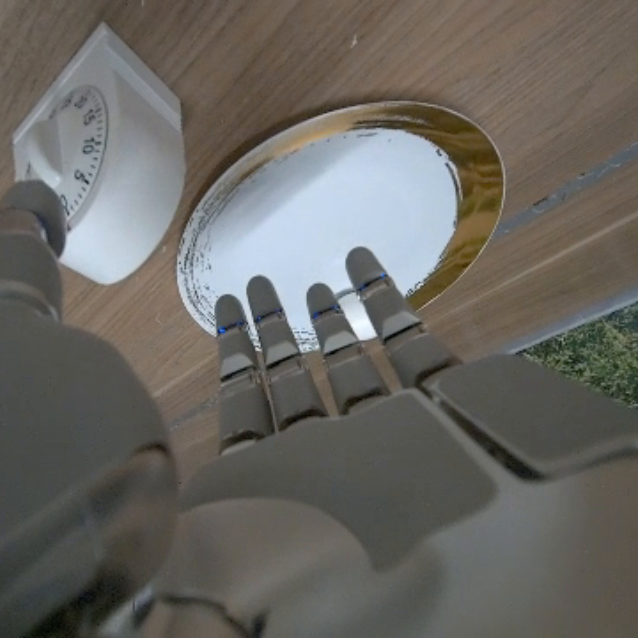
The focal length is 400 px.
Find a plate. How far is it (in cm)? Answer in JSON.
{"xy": [374, 178], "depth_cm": 27.5}
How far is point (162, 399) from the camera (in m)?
0.50
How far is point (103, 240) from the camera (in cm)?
16.5
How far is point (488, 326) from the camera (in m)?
0.51
